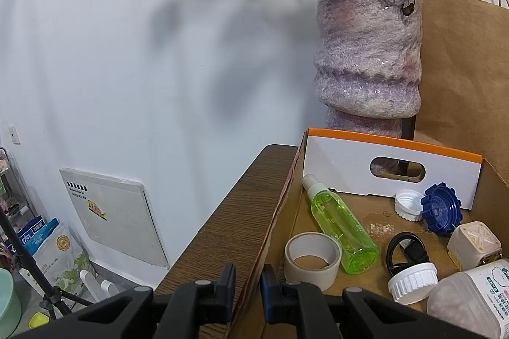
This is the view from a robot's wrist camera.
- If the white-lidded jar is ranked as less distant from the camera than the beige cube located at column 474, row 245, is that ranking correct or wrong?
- Correct
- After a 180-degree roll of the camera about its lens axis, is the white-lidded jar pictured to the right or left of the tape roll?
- Left
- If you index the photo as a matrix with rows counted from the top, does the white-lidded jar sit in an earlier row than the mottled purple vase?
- No
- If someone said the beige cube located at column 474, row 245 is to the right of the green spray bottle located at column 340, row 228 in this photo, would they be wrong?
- No
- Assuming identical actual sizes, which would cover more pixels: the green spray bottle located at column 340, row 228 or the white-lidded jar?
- The white-lidded jar
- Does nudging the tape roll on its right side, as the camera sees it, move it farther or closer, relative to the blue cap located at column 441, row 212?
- Farther
